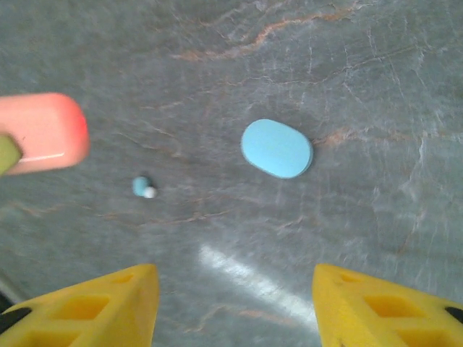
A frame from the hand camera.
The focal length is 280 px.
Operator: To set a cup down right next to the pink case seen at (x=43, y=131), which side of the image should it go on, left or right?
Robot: left
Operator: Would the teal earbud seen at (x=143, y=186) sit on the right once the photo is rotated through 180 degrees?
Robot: yes
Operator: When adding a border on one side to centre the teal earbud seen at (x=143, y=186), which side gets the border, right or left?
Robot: left
